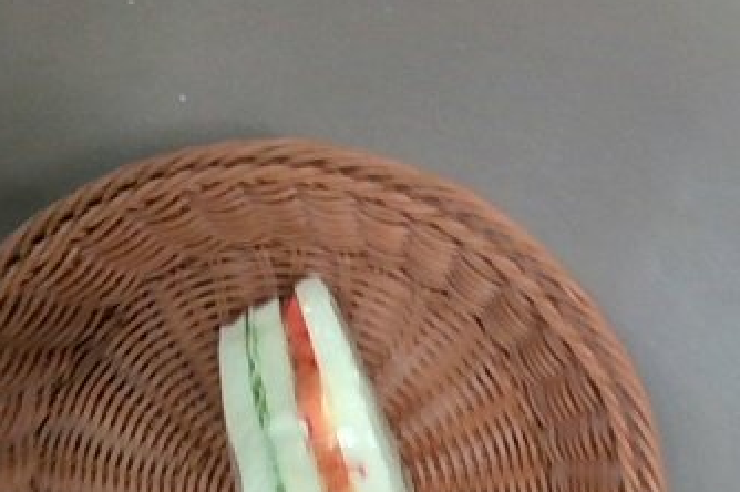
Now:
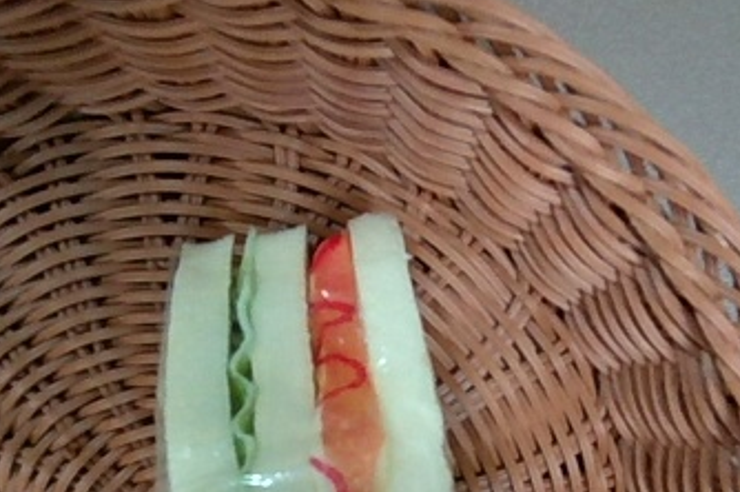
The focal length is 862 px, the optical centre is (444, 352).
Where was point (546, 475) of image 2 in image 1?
[470, 387]
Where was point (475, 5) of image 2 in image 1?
[328, 155]
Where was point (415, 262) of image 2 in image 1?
[353, 293]
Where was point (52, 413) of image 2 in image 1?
[183, 451]
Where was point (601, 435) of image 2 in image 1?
[493, 353]
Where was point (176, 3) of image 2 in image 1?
[184, 205]
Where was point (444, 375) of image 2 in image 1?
[391, 350]
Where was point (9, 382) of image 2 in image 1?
[154, 440]
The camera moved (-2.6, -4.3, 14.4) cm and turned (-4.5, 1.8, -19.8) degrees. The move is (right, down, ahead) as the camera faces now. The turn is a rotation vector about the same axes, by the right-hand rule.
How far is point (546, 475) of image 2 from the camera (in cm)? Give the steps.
In image 1: (470, 387)
Lens distortion: small
Corrected for the turn = (470, 387) rotated by (4.5, -1.8, 19.8) degrees = (442, 323)
Parallax in y = 323 - 475 = -152 px
Pixels from centre = 323 - 352 = -29 px
Depth = (focal length * move down - pixels from centre * move ahead) / parallax = (862 * (-4.3) - (-29) * 14.4) / (-152) = (-3706.6 - (-417.6)) / (-152) = -3289 / (-152) = 21.6 cm
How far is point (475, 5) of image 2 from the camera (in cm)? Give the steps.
In image 1: (328, 155)
Lens distortion: small
Corrected for the turn = (328, 155) rotated by (4.5, -1.8, 19.8) degrees = (385, 49)
Parallax in x = 385 - 475 = -90 px
Pixels from centre = 385 - 444 = -59 px
Depth = (focal length * move right - pixels from centre * move ahead) / parallax = (862 * (-2.6) - (-59) * 14.4) / (-90) = (-2241.2 - (-849.6)) / (-90) = -1391.6 / (-90) = 15.5 cm
